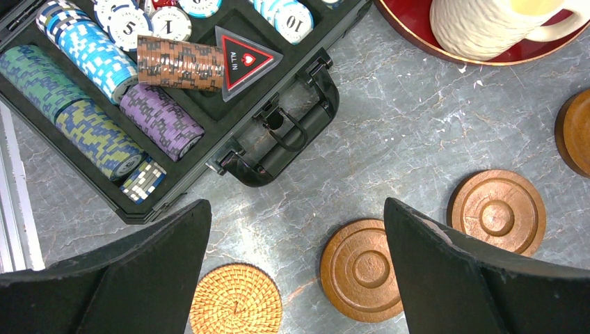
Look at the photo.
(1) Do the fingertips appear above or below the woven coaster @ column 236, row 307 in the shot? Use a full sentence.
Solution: The fingertips appear above the woven coaster @ column 236, row 307 in the shot.
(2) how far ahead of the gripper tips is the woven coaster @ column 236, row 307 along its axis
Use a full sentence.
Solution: Looking down the gripper's axis, the fingertips are behind the woven coaster @ column 236, row 307 by 6 mm.
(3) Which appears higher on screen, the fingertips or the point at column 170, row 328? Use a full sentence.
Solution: In the image, the fingertips appear higher than the point at column 170, row 328.
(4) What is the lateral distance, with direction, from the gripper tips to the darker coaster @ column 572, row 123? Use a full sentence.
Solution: The left-right offset of the darker coaster @ column 572, row 123 with respect to the end effector is 315 mm to the right.
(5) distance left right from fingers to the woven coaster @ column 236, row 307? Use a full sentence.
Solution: Measured left/right from the fingertips, the woven coaster @ column 236, row 307 sits 64 mm to the left.
